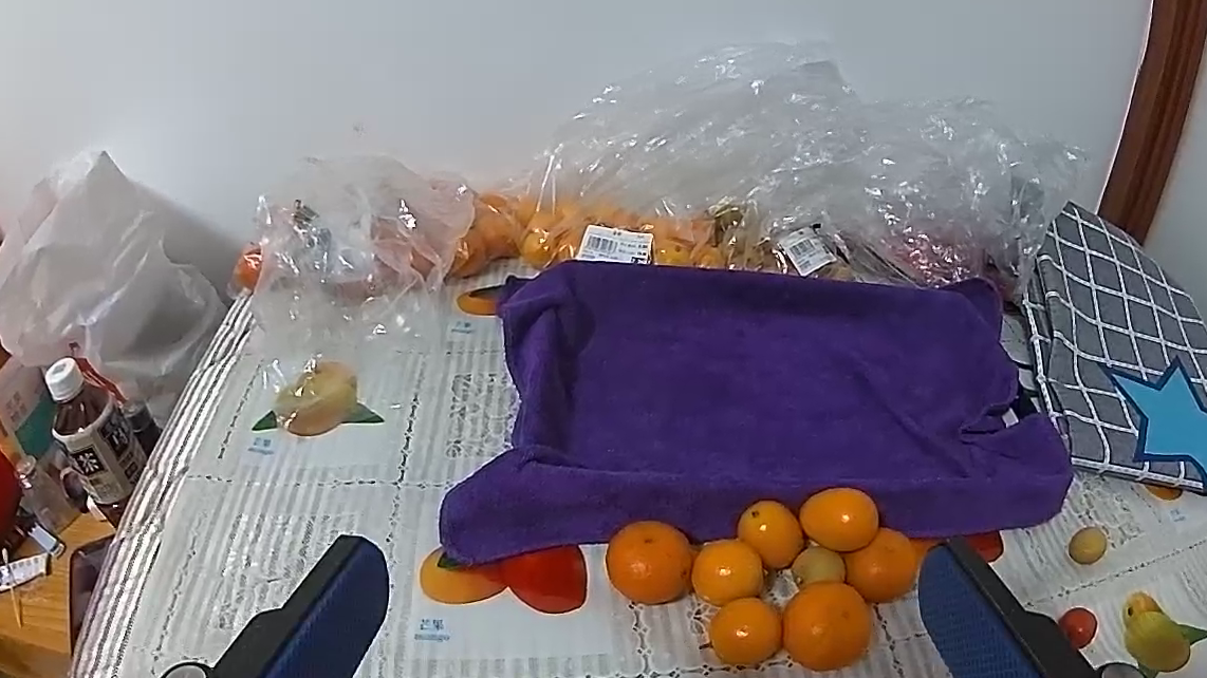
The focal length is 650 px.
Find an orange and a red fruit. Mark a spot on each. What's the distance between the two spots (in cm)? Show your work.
Orange: pixel (651, 557), depth ≈ 29.2 cm
Red fruit: pixel (551, 581), depth ≈ 30.4 cm
Offset in the image plane ≈ 5.2 cm
Depth offset = 30.4 − 29.2 = 1.2 cm
Total distance = √(offset in the image plane² + depth offset²) = √(5.2² + 1.2²) = 5.3 cm
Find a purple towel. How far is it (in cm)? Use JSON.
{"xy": [674, 394], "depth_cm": 41.9}
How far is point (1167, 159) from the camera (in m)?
0.591
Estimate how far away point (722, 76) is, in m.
0.535
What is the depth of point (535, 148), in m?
0.575
